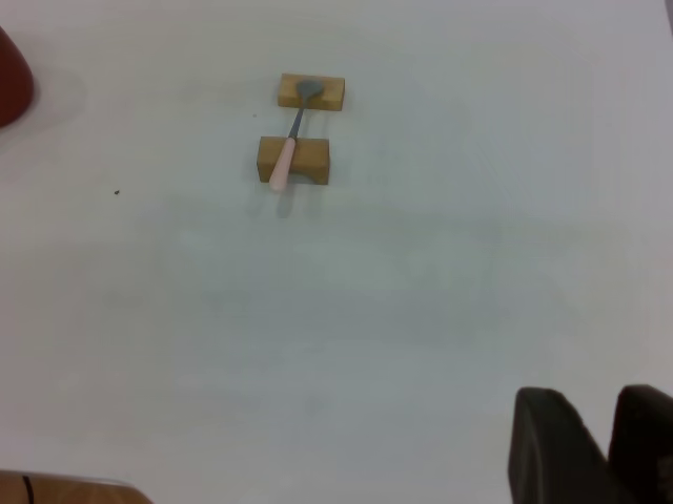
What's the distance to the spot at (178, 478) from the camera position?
438 mm
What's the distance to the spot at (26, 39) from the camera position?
646 mm
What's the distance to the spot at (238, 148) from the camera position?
575 mm
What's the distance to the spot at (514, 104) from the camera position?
594 mm
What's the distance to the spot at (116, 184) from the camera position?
558 mm
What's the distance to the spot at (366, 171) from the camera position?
560 mm
